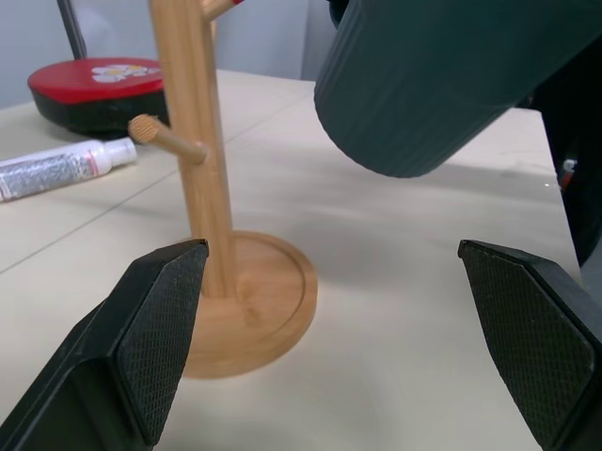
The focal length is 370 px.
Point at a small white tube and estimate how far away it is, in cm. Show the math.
Location: (62, 167)
Edges: (61, 147), (70, 184)
Size in pixels = √((70 - 61)² + (184 - 147)²) = 38 px
True size ≈ 3.7 cm
Depth = focal length × true size / size in pixels = 370 × 3.7 / 38 = 36.0 cm
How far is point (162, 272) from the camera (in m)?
0.072
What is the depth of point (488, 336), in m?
0.089
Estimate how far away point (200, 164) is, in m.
0.181
